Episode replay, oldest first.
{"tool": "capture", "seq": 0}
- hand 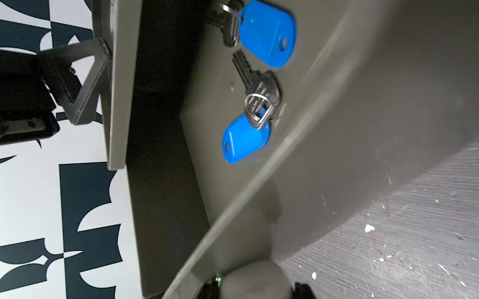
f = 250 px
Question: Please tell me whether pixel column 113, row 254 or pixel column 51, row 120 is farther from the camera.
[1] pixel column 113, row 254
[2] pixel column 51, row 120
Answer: 1

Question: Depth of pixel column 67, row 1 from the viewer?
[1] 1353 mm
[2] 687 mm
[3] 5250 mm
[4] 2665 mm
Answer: 2

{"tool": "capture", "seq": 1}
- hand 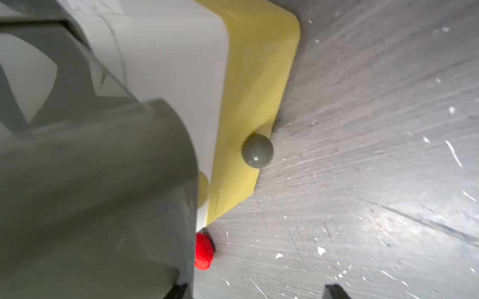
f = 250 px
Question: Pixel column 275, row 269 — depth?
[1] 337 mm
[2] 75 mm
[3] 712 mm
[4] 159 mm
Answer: 1

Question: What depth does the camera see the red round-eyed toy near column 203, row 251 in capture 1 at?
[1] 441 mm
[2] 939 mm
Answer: 1

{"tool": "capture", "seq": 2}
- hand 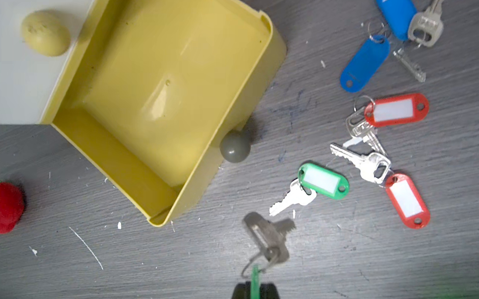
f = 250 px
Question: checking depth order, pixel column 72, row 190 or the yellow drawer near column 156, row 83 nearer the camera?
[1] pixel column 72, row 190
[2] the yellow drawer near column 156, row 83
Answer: 2

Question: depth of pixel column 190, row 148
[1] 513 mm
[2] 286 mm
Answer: 2

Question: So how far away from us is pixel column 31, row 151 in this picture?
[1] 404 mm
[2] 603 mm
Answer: 1

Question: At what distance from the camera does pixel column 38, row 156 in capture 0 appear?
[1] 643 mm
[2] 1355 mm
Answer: 1

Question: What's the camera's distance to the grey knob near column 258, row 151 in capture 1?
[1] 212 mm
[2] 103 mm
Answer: 1

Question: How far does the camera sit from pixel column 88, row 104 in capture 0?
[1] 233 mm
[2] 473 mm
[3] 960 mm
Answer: 1

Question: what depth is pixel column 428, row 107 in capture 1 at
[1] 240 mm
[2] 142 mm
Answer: 2

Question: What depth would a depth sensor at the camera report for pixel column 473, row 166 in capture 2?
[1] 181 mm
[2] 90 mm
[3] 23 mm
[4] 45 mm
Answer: 1

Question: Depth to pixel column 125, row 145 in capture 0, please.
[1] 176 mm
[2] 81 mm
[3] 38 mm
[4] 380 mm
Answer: 1

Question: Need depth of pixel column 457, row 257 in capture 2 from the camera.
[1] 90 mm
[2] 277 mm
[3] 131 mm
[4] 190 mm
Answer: 4

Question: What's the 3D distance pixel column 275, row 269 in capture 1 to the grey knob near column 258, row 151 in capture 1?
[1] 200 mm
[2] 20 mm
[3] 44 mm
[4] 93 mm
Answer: 1

